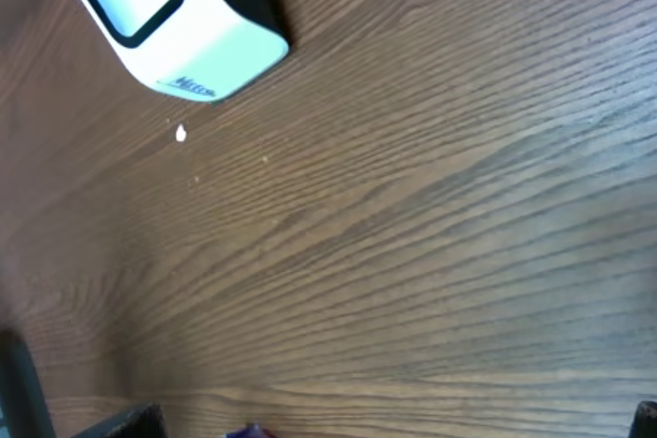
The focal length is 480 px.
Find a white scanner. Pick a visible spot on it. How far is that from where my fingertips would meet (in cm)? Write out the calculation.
Where the fingertips would meet: pixel (394, 427), depth ~ 9.5 cm
White scanner: pixel (196, 38), depth ~ 25.9 cm
Ahead = object depth - fingertip depth = 25.9 - 9.5 = 16.4 cm
Right of the fingertips ~ -10.9 cm
Down from the fingertips ~ -15.2 cm
Straight-line distance = sqrt(ahead**2 + right**2 + down**2) = sqrt(16.4**2 + (-10.9)**2 + (-15.2)**2) = 24.9 cm
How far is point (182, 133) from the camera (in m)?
0.365
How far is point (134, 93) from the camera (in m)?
0.387
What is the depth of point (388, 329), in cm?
29.9
